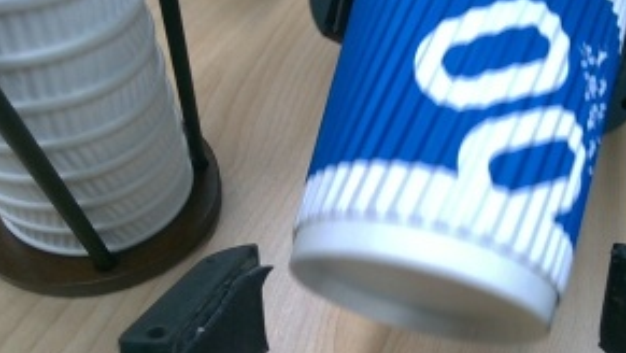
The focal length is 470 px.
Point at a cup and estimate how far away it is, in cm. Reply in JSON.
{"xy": [437, 222], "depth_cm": 8.1}
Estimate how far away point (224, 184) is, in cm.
23.8
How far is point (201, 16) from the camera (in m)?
0.31
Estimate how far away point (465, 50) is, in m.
0.09
